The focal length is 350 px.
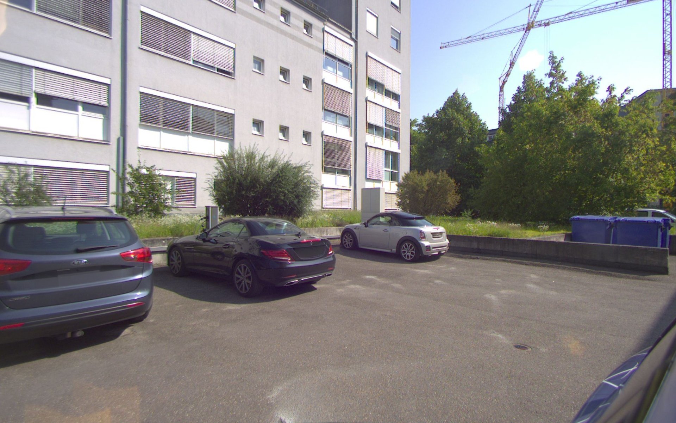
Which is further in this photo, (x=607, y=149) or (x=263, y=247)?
(x=607, y=149)

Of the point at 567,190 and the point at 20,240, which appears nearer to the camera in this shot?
the point at 20,240

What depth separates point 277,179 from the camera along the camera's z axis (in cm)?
1251

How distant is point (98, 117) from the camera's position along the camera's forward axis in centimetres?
1270

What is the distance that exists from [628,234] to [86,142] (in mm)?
18964

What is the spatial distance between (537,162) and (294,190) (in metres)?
12.2

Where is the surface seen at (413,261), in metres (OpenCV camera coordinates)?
(2.29, 1.46, 9.96)

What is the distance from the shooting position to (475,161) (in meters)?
35.4

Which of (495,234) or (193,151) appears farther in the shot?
(193,151)

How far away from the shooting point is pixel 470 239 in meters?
11.4

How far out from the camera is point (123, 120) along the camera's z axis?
517 inches

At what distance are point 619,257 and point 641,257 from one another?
40 cm

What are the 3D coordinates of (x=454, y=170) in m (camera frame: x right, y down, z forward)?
(12.00, -3.55, 34.76)

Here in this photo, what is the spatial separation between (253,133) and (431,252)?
438 inches

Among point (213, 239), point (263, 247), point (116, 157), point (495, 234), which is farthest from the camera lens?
point (116, 157)

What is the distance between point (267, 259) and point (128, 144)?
10656 mm

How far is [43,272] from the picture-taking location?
3.37 meters

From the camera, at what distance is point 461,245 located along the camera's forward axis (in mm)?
11568

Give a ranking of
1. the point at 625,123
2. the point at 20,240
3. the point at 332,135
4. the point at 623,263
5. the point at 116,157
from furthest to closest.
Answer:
the point at 332,135 → the point at 625,123 → the point at 116,157 → the point at 623,263 → the point at 20,240

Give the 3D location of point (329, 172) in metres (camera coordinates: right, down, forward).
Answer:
(-0.22, -2.09, 21.60)

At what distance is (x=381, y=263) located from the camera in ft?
30.9

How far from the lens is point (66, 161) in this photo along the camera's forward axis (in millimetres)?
11876

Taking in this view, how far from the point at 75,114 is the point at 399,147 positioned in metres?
21.0
